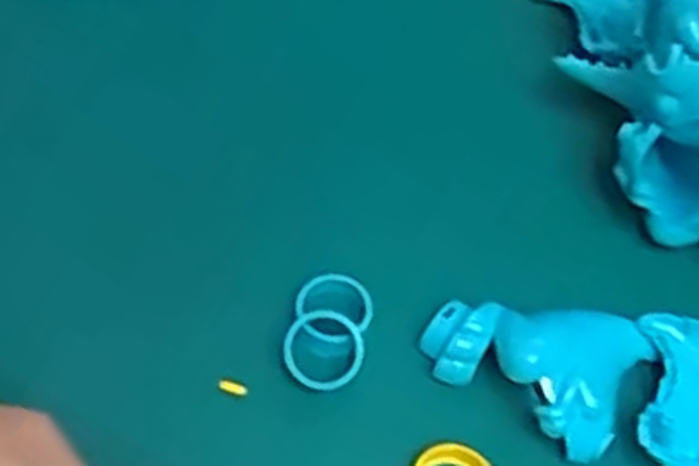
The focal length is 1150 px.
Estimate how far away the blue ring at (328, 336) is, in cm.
37.1
